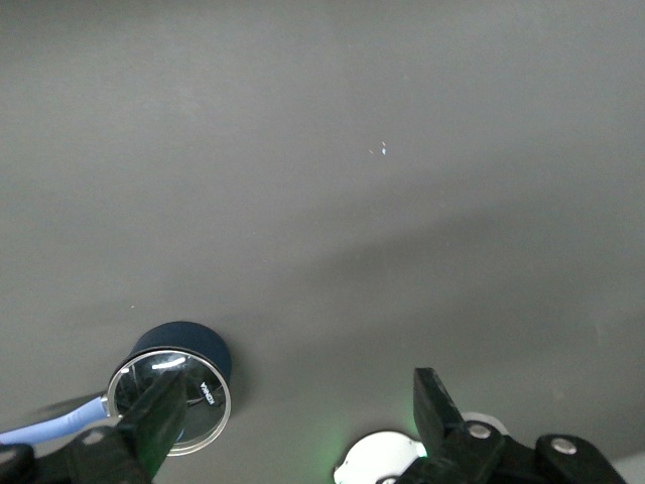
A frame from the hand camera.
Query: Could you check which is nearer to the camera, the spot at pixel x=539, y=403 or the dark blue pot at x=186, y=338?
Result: dark blue pot at x=186, y=338
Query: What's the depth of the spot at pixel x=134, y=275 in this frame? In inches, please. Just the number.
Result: 23.0
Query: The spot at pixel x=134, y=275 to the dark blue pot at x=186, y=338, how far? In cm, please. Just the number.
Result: 12.3
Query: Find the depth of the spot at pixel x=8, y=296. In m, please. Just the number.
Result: 0.571
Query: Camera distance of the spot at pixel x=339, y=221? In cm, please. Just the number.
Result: 59.3
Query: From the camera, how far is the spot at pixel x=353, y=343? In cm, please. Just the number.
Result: 66.1
